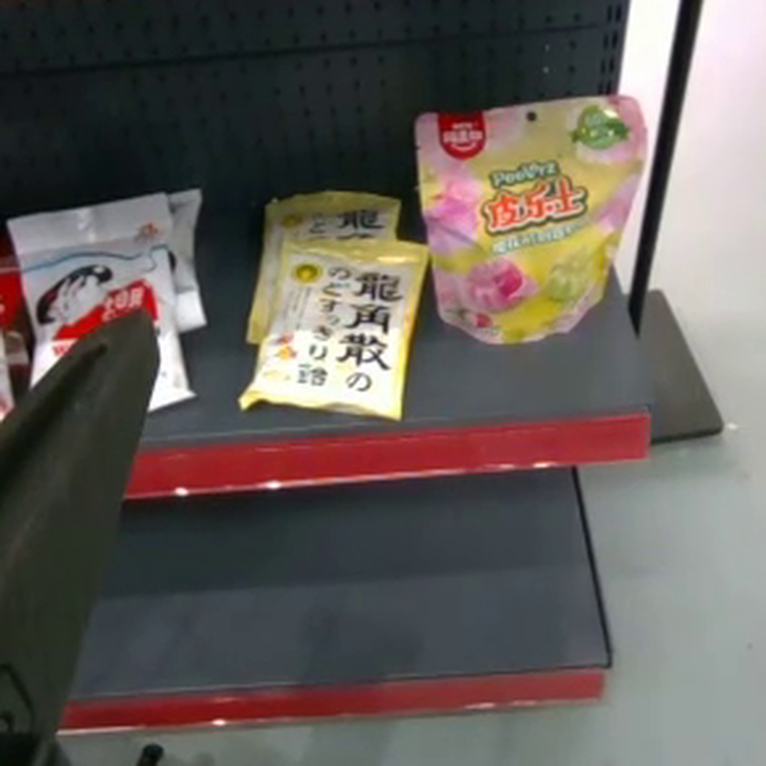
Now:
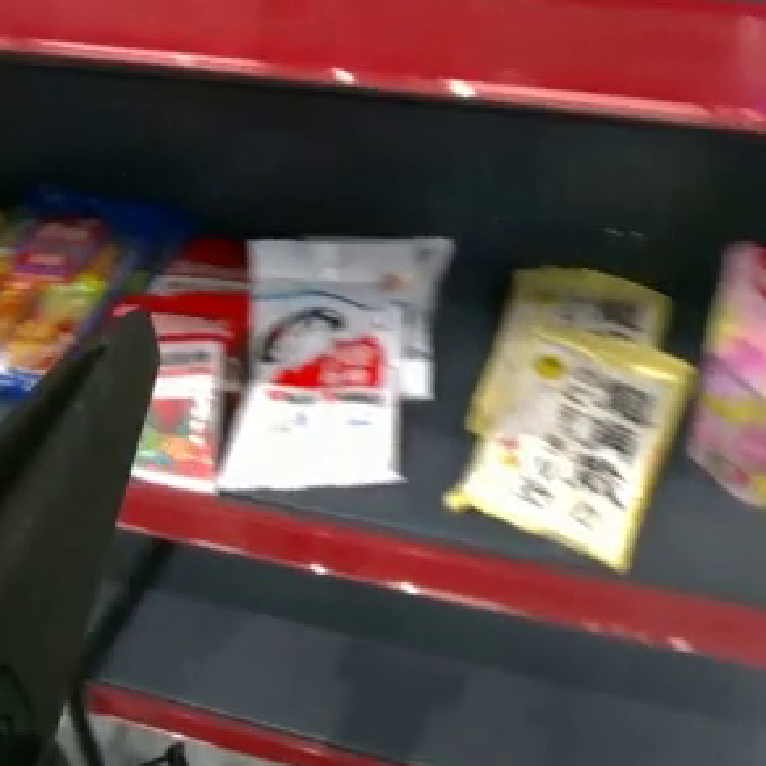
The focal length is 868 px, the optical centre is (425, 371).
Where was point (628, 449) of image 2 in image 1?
[383, 321]
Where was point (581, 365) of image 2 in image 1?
[333, 266]
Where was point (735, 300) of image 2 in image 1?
[432, 164]
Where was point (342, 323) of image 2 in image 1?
[110, 275]
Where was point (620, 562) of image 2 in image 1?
[394, 412]
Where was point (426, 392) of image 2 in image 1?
[199, 318]
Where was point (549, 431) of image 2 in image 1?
[315, 323]
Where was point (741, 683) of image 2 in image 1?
[556, 533]
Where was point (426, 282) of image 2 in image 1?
[181, 227]
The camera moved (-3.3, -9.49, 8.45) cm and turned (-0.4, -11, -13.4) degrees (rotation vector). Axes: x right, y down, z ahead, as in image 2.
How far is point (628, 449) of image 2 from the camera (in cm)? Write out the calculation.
Same point in image 1: (383, 321)
Lens distortion: small
Corrected for the turn = (383, 321) rotated by (0.4, 11, 13.4) degrees = (563, 326)
Parallax in y = 326 - 449 = -123 px
Pixels from centre = 326 - 371 = -45 px
Depth = (focal length * move down - pixels from centre * move ahead) / parallax = (868 * (-9.49) - (-45) * 8.45) / (-123) = (-8237.32 - (-380.25)) / (-123) = -7857.07 / (-123) = 63.9 cm
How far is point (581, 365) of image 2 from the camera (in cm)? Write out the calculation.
Same point in image 1: (333, 266)
Lens distortion: small
Corrected for the turn = (333, 266) rotated by (0.4, 11, 13.4) degrees = (526, 261)
Parallax in y = 261 - 365 = -104 px
Pixels from centre = 261 - 371 = -110 px
Depth = (focal length * move down - pixels from centre * move ahead) / parallax = (868 * (-9.49) - (-110) * 8.45) / (-104) = (-8237.32 - (-929.5)) / (-104) = -7307.82 / (-104) = 70.3 cm
